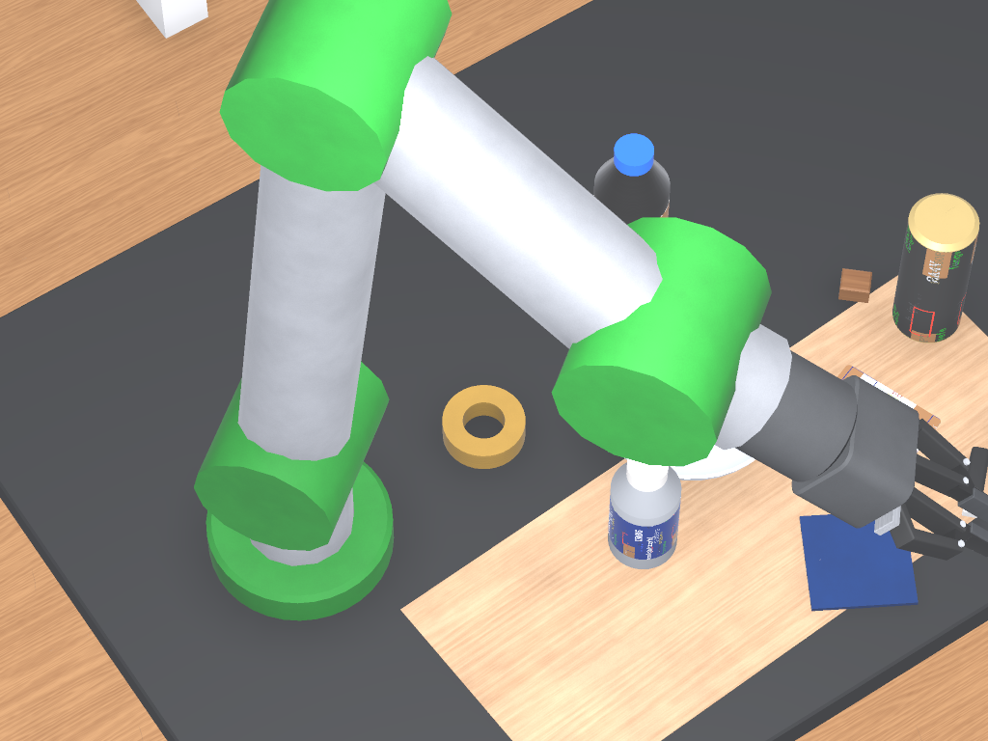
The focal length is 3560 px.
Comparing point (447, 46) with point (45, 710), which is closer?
point (45, 710)

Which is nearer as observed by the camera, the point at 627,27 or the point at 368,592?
the point at 368,592

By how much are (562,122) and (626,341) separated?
2.471 ft

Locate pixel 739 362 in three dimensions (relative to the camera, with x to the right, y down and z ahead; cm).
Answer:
(15.0, -0.5, 217.0)

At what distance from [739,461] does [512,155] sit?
0.606 metres

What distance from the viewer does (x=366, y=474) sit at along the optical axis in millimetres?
2645

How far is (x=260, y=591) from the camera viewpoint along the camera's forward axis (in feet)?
8.512

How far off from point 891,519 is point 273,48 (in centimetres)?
50.0

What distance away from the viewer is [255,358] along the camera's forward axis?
2383mm

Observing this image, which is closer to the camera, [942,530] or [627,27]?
[942,530]

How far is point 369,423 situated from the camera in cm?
252.6

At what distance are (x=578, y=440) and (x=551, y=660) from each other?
18.9cm

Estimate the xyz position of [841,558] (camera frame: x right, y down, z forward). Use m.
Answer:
(0.258, 0.139, 2.643)

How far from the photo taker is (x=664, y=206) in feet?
8.851

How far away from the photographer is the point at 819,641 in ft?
8.564

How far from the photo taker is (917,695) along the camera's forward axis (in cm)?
359.4

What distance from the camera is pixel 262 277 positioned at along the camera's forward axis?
7.522ft

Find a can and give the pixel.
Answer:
(935, 267)
